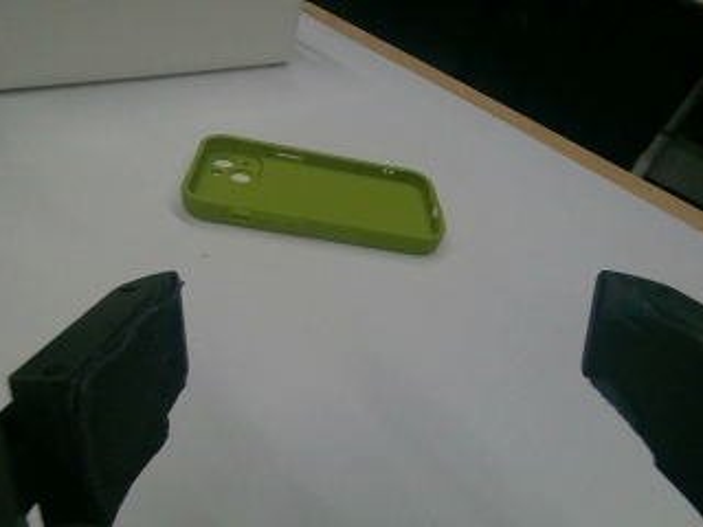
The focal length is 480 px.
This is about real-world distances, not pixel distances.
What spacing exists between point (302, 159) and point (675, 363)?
0.897ft

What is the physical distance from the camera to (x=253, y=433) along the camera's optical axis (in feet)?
0.59

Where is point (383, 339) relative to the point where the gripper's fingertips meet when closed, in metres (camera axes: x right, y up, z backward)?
(0.009, -0.030, -0.115)

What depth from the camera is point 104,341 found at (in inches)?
2.61

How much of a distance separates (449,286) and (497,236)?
7.2cm

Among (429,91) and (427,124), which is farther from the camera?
(429,91)

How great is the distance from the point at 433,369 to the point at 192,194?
15.6cm

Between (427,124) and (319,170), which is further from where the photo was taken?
(427,124)

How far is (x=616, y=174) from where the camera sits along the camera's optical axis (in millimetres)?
486

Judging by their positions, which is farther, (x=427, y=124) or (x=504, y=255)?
(x=427, y=124)

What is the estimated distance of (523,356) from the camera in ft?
0.79

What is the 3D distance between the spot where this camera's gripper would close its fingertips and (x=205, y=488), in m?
0.10

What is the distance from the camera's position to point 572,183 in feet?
1.31

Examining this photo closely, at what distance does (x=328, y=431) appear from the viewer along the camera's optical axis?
0.612ft

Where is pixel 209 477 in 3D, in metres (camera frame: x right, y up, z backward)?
(-0.049, -0.074, -0.163)

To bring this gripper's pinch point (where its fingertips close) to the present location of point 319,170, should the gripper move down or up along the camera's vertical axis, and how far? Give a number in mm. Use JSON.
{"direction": "up", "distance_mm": 69}

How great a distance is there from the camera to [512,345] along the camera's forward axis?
24.4 centimetres

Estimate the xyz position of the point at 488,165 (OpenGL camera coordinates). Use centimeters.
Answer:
(11.1, 7.9, -39.0)

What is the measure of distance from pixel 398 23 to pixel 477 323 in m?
1.55

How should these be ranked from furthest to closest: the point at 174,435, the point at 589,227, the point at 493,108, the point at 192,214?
the point at 493,108, the point at 589,227, the point at 192,214, the point at 174,435

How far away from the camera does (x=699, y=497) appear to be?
0.07m

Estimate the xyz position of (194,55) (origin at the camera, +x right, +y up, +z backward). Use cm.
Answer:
(-12.6, 16.7, -37.9)

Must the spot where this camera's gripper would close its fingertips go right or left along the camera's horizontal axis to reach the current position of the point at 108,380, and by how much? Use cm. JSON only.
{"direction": "left", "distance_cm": 4.0}

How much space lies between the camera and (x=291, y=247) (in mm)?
261

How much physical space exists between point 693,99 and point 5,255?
171.2 centimetres

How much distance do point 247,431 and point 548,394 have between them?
0.14 m

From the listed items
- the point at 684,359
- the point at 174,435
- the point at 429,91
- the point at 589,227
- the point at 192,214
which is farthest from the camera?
the point at 429,91
